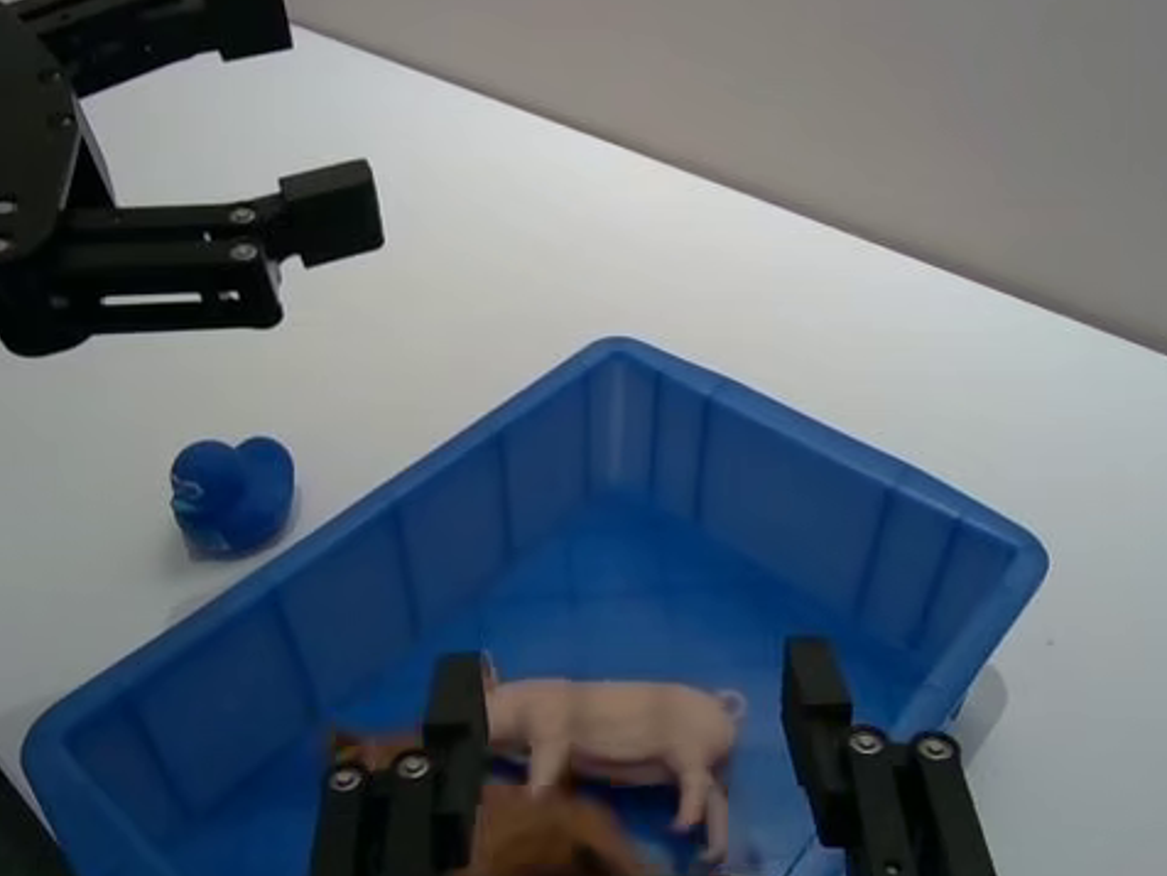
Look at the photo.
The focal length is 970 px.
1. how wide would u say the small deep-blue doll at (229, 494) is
around 46 millimetres
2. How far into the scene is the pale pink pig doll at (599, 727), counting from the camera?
around 291 millimetres
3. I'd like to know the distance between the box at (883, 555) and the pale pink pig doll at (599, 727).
around 115 millimetres
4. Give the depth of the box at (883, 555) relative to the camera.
around 331 millimetres
